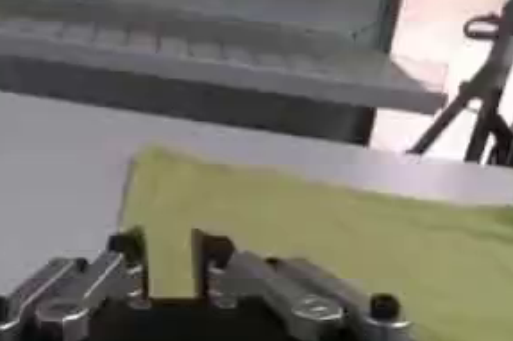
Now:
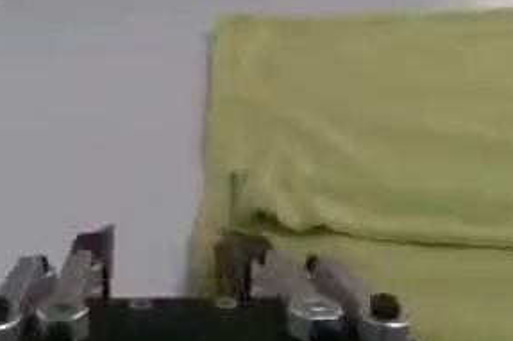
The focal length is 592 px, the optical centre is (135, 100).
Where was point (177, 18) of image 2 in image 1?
[5, 223]
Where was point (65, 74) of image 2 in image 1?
out of view
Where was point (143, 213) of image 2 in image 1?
out of view
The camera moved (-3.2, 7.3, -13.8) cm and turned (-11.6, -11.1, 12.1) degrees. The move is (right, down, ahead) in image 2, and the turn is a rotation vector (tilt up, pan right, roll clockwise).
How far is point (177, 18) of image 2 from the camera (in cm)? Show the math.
Match in image 1: (5, 223)
Lens distortion: small
With the camera's turn undone = (5, 223) rotated by (11.6, 11.1, -12.1) degrees = (138, 112)
Disparity in y = 112 − 18 = 94 px
Pixels from centre = 112 − 100 = 12 px
Depth = (focal length × move down − pixels from centre × move ahead) / disparity = (592 × 7.3 − 12 × (-13.8)) / 94 = (4321.6 − (-165.6)) / 94 = 4487.2 / 94 = 47.7 cm
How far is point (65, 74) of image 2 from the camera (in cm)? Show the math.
Match in image 1: out of view, so can't triangulate
Estimated depth ≈ 41.5 cm
